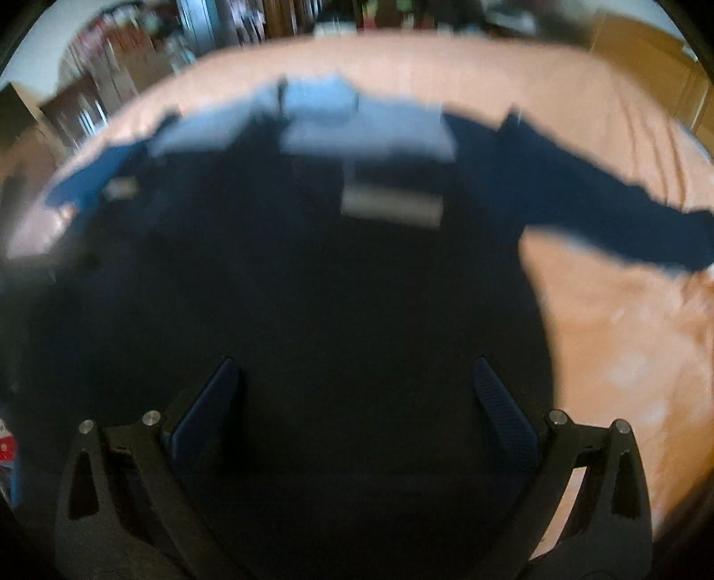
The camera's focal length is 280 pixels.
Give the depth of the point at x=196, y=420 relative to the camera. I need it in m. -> 0.075 metres.
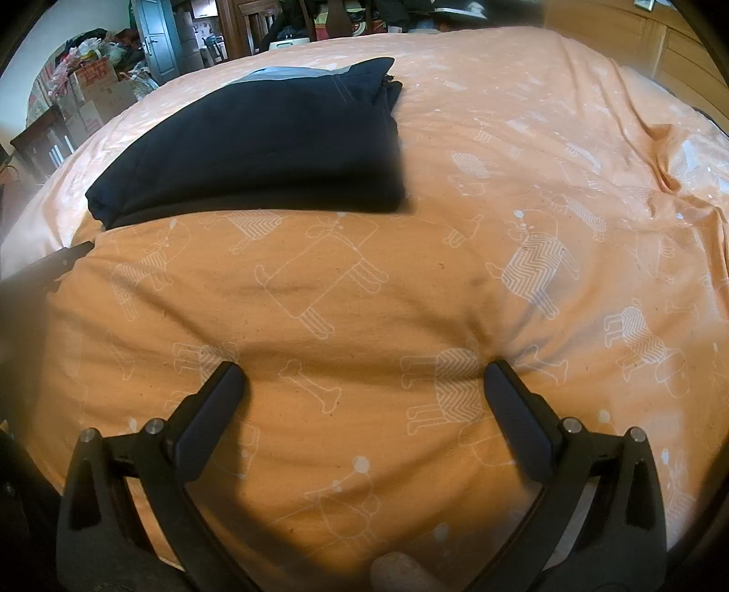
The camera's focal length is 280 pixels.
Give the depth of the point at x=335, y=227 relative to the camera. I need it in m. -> 0.136 metres.
